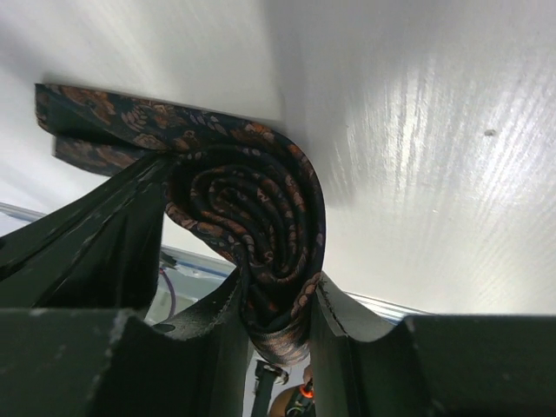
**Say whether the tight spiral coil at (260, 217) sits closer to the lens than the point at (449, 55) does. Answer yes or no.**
No.

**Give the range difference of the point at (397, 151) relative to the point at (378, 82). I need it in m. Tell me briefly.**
by 0.025 m

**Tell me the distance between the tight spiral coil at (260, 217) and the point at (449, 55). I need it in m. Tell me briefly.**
0.083 m

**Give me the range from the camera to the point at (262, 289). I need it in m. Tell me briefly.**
The point at (262, 289) sits about 0.123 m away.

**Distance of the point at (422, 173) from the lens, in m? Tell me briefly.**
About 0.135 m from the camera.

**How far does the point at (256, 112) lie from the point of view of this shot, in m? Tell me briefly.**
Its depth is about 0.133 m.

